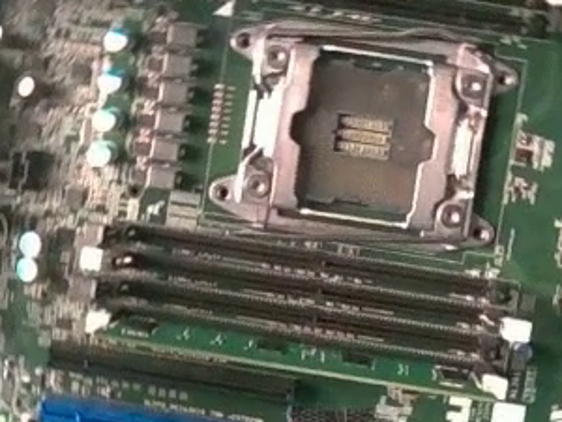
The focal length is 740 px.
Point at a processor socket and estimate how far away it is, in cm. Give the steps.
Location: (366, 124)
Endpoints: (247, 119), (481, 152)
Apparent span = sqrt((481 - 247)^2 + (152 - 119)^2) = 236 px
Real span: about 8.5 cm
Depth = focal length * real span / apparent span = 740 * 8.5 / 236 = 26.7 cm
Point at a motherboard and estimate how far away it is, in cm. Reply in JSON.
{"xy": [325, 152], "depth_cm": 27.0}
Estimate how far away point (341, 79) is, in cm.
26.9
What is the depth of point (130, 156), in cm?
27.6
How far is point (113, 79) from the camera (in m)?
0.27
